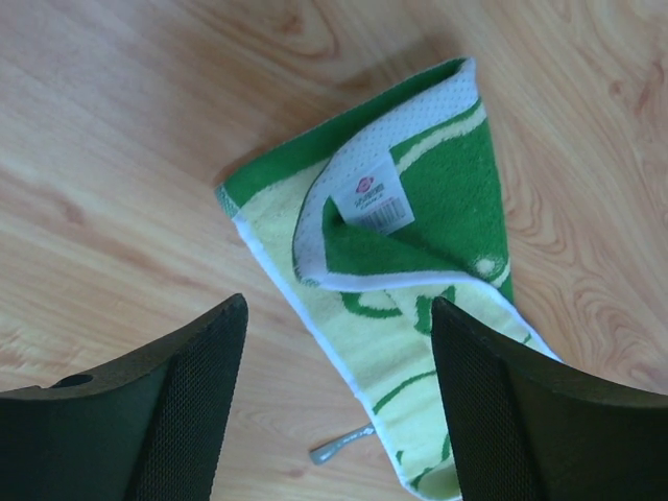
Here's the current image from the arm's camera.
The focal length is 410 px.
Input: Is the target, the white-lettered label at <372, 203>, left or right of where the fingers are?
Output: Right.
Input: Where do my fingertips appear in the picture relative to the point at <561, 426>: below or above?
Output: Above.
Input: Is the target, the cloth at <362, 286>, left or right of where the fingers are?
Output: Right.
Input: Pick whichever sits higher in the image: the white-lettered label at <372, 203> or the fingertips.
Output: The white-lettered label at <372, 203>.
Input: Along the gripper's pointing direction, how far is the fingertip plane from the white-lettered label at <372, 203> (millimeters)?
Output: About 56 mm.
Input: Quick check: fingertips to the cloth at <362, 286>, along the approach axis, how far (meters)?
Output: About 0.032 m.
